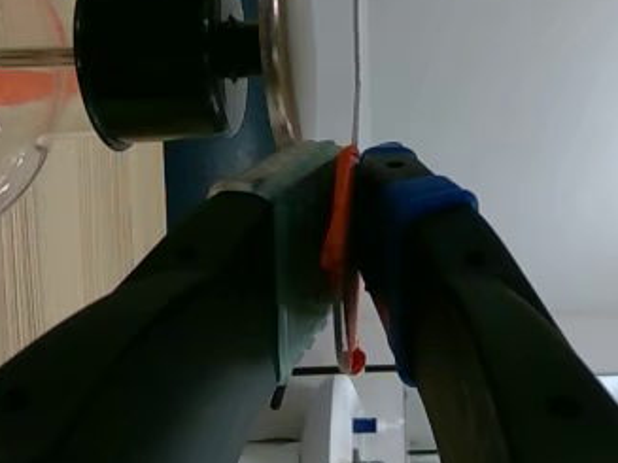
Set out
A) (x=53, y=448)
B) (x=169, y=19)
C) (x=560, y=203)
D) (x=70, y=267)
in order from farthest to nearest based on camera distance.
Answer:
(x=560, y=203)
(x=70, y=267)
(x=169, y=19)
(x=53, y=448)

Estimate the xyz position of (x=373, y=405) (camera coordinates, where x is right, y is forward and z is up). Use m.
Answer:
(0.235, 2.696, -0.612)

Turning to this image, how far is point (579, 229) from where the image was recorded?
2030mm

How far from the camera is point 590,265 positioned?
2.25 m

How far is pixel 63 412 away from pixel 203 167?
561 mm

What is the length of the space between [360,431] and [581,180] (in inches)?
50.72

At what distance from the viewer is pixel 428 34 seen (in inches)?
53.17

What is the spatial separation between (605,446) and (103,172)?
42.3 cm

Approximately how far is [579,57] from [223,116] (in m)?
1.38

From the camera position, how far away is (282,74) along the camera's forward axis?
0.14m

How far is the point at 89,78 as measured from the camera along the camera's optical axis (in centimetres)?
14.3

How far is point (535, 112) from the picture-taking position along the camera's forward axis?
1.54 metres

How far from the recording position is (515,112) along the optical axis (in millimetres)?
1551

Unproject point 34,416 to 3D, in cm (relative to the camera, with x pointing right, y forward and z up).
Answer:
(-2.2, 6.7, -1.5)

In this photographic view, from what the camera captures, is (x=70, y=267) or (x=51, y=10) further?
(x=70, y=267)

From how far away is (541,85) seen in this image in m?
1.46

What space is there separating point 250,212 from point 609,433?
55 millimetres

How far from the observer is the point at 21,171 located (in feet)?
0.55

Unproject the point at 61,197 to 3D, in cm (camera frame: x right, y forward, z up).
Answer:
(-12.6, 40.2, 1.9)

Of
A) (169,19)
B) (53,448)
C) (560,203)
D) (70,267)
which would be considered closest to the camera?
(53,448)

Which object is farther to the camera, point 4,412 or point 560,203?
point 560,203

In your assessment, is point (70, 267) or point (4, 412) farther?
point (70, 267)
